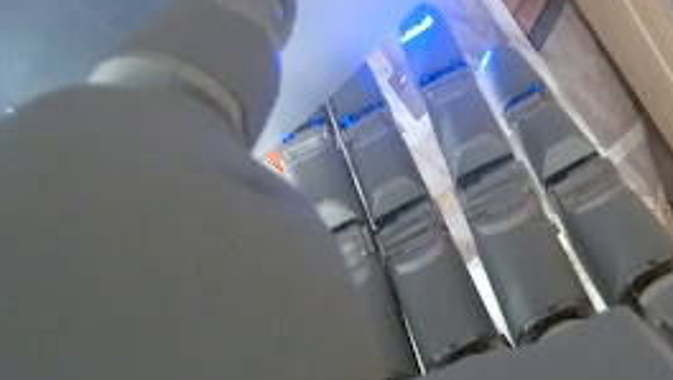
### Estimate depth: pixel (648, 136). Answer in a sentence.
The z-distance from the camera to pixel (648, 136) is 610 mm.

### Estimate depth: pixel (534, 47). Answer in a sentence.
The z-distance from the camera to pixel (534, 47) is 616 mm.

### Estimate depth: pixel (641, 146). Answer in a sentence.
The z-distance from the camera to pixel (641, 146) is 608 mm.

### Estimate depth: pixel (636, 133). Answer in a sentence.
The z-distance from the camera to pixel (636, 133) is 609 mm.

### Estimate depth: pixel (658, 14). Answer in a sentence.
The z-distance from the camera to pixel (658, 14) is 419 mm.

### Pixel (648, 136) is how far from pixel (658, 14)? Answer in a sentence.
The estimated distance from pixel (648, 136) to pixel (658, 14) is 230 mm.

